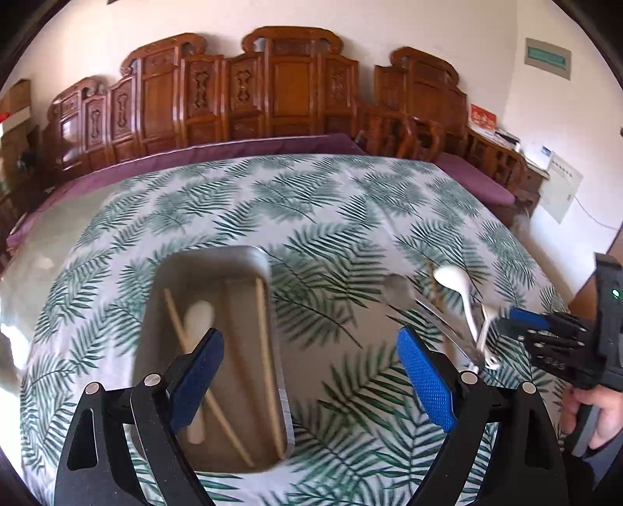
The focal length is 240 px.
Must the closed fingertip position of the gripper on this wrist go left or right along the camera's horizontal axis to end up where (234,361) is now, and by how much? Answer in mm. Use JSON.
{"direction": "left", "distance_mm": 71}

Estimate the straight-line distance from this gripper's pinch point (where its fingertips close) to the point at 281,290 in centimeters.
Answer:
14.4

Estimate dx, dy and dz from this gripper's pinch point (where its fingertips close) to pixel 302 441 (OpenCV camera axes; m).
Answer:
(-0.007, 0.110, 0.027)

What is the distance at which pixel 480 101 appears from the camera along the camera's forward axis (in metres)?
1.07

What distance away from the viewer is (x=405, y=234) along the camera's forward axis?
366 mm

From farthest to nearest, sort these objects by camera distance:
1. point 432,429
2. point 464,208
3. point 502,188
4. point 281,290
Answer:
1. point 502,188
2. point 464,208
3. point 281,290
4. point 432,429

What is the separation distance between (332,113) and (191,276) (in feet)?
3.79

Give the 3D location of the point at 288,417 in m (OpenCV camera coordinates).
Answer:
(-0.014, 0.097, 0.130)

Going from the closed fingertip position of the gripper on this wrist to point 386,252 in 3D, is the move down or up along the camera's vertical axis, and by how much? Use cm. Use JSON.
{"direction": "up", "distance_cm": 5.3}

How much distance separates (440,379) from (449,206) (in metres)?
0.50

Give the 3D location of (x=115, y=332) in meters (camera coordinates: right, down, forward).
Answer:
(-0.229, 0.080, 0.202)

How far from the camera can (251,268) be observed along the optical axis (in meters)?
0.26

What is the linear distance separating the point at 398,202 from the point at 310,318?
0.31 meters

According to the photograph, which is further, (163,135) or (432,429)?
(163,135)

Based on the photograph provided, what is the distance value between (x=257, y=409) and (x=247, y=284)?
140mm

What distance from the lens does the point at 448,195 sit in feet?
1.64

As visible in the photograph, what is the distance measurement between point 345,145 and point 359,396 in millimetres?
1041

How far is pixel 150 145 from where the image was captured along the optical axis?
93.4 centimetres

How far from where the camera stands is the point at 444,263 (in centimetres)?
32.2

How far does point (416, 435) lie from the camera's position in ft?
0.52

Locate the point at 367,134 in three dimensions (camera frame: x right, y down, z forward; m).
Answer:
(0.259, -0.603, 0.968)

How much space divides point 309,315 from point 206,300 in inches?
4.57

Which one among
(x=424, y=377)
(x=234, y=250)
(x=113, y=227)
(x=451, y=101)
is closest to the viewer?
(x=424, y=377)

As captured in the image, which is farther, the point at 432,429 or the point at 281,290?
the point at 281,290

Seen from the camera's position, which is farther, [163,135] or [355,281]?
[163,135]

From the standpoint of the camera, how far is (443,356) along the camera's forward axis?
83 millimetres

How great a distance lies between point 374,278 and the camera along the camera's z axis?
0.959 feet
